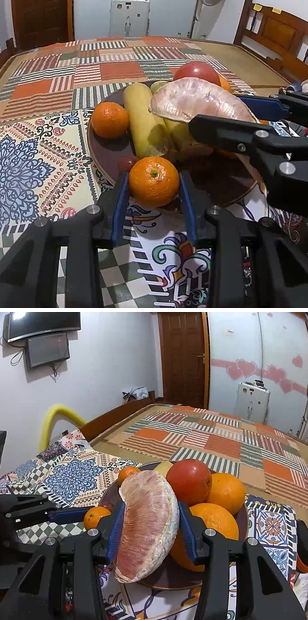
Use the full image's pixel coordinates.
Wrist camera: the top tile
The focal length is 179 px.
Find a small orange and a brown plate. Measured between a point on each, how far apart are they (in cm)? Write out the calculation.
Small orange: pixel (154, 181), depth ≈ 10.3 cm
Brown plate: pixel (227, 190), depth ≈ 14.0 cm
Gap in the image plane ≈ 6.7 cm
Depth gap = 14.0 - 10.3 = 3.7 cm
Straight-line distance = √(gap in the image plane² + depth gap²) = √(6.7² + 3.7²) = 7.7 cm
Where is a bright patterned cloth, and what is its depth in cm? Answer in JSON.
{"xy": [7, 170], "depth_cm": 14.6}
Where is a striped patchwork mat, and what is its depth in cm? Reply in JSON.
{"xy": [108, 71], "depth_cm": 70.6}
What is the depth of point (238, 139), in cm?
8.6
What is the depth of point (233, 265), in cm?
4.4
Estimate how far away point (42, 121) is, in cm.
20.7
